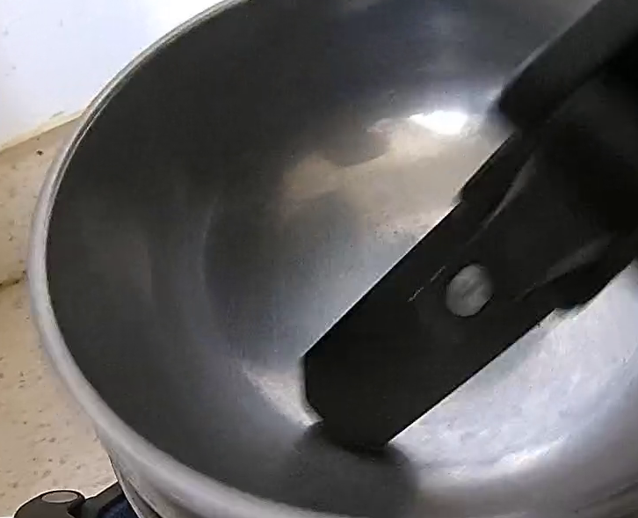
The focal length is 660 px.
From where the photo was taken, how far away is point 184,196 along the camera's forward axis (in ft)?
0.429

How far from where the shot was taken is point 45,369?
0.190 metres

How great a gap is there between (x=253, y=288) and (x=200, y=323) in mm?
14

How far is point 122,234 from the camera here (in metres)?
0.116

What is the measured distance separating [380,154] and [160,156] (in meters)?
0.048

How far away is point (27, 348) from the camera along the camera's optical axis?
7.84 inches

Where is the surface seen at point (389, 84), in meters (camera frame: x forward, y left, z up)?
(0.140, -0.015, 0.038)

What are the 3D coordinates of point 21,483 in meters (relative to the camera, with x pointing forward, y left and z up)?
(0.157, 0.082, -0.058)

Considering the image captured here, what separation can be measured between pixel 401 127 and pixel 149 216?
57 mm

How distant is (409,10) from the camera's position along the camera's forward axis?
0.430ft

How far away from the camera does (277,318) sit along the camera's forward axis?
130 mm

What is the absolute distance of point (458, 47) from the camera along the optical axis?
13.2cm

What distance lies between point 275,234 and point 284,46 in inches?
1.58

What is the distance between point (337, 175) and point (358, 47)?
0.093 ft

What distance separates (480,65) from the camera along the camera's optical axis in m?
0.132

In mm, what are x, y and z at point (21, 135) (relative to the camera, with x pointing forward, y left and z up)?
(222, 110, 46)

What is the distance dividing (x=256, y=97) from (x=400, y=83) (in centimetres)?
3.1

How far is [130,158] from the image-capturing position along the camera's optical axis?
0.120 metres
